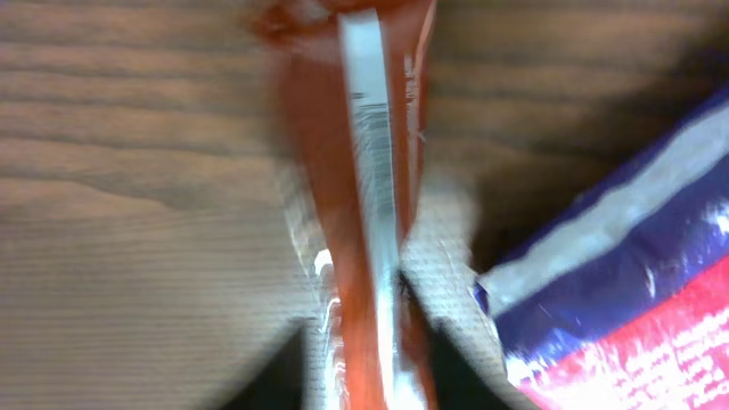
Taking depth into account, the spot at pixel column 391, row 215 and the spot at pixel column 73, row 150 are 11.8 cm apart.
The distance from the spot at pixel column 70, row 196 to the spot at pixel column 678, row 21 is 22.2 cm.
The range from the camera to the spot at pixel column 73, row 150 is 13.4 cm.
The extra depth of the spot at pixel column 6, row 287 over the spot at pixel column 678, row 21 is 3.2 cm.
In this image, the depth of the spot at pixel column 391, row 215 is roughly 12.3 cm.
